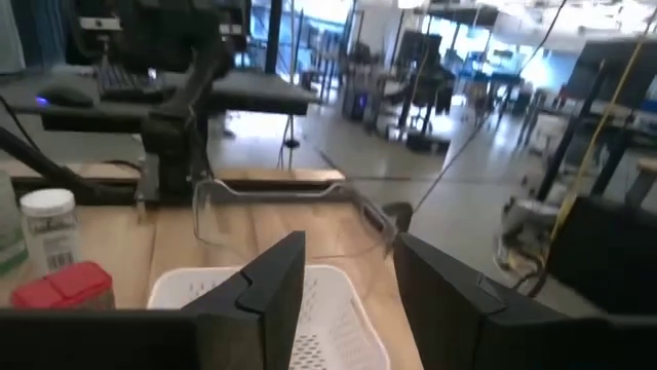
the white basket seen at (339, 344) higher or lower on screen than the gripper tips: lower
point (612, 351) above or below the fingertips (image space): below
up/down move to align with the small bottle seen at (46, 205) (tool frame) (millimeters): down by 88
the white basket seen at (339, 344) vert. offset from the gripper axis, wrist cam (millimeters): down by 231
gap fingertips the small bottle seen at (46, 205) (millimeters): 399
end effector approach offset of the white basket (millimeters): 181
